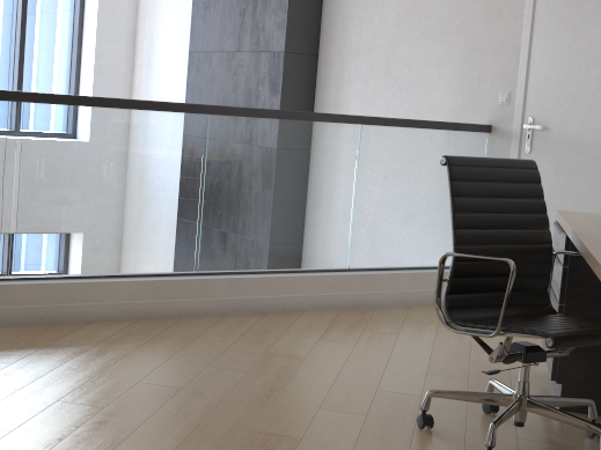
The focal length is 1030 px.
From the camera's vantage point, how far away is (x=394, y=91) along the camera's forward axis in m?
7.20

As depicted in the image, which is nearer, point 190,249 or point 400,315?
point 190,249

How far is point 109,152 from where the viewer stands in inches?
197

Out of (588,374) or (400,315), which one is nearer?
(588,374)

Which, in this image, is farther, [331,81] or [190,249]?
[331,81]

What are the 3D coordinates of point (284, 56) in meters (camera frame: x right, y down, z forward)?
(-0.12, -1.28, 7.73)

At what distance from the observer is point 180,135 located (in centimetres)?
523

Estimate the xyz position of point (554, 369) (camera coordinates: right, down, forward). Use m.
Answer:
(1.00, 0.57, 4.20)

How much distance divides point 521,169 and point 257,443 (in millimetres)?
1423

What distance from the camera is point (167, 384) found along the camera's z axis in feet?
13.2

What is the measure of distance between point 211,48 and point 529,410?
5.58 m

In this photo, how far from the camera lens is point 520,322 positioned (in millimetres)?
3619

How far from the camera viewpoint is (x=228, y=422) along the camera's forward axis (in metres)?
3.64

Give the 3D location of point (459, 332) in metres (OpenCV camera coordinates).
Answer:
(0.54, 0.37, 3.57)

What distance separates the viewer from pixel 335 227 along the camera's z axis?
5888mm

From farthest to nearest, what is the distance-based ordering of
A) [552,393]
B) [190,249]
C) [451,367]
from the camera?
[190,249]
[451,367]
[552,393]

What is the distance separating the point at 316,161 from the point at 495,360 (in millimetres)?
2385

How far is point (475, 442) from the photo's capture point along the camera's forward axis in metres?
3.70

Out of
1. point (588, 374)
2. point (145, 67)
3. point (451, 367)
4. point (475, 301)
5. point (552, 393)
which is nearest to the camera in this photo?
point (475, 301)

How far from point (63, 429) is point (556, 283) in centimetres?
213

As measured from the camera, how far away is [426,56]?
692cm

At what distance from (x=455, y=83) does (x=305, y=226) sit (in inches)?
64.4

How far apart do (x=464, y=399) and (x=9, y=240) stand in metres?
2.28
